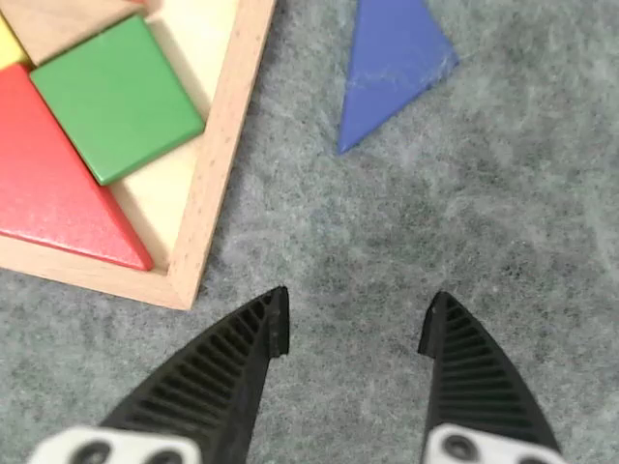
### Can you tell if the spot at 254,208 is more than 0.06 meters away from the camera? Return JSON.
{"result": true}

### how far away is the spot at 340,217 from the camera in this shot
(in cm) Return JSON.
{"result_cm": 15.4}

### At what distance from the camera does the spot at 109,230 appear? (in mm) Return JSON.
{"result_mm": 135}

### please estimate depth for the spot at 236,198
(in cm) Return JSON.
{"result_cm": 15.0}

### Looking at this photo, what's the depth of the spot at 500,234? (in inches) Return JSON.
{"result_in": 6.3}

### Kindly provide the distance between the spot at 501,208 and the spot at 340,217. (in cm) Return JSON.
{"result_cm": 5.8}

